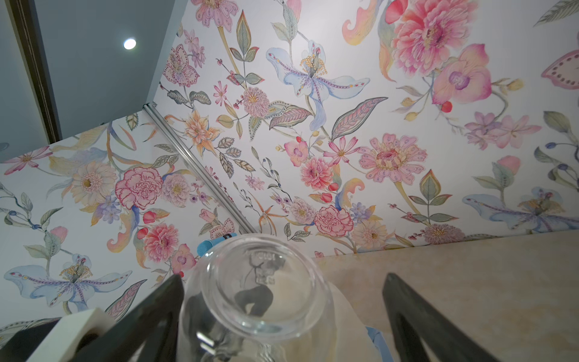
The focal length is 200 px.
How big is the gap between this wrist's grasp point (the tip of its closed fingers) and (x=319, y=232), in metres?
0.737

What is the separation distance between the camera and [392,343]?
0.468 meters

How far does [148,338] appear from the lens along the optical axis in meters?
0.079

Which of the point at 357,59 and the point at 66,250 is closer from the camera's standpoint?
the point at 357,59

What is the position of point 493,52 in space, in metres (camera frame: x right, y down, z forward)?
(0.364, -0.195, 0.349)

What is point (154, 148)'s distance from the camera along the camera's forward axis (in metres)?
0.880

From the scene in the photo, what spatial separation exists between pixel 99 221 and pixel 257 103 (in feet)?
2.128

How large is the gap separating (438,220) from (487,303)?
0.183 meters

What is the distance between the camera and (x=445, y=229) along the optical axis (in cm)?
54.6

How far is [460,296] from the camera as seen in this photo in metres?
0.451

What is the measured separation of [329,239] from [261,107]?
1.721ft

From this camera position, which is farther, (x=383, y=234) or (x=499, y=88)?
(x=383, y=234)

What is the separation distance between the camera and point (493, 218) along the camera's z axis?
0.476m

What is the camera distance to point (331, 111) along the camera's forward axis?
0.538m

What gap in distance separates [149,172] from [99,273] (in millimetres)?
357

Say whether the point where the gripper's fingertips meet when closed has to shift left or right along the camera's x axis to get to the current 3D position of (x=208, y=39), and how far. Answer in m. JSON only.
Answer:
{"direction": "left", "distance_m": 0.226}

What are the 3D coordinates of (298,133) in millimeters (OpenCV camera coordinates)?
(47, -116, 624)

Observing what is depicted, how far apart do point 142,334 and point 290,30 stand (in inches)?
22.29

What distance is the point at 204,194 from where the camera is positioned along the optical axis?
37.78 inches

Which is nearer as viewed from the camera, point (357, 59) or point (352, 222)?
point (357, 59)

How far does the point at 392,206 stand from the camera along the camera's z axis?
588mm

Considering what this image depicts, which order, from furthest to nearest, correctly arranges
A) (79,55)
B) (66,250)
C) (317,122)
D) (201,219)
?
1. (79,55)
2. (201,219)
3. (66,250)
4. (317,122)

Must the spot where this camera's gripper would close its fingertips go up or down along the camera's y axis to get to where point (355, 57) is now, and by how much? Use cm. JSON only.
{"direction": "up", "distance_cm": 29.1}

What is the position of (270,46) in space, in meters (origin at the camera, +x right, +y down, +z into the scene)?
(-0.031, -0.310, 0.532)

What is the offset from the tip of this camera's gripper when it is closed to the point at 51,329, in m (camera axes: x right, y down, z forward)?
(-0.116, 0.022, 0.005)

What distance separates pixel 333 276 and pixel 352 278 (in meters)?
0.083

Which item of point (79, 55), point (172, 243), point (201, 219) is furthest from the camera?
point (79, 55)
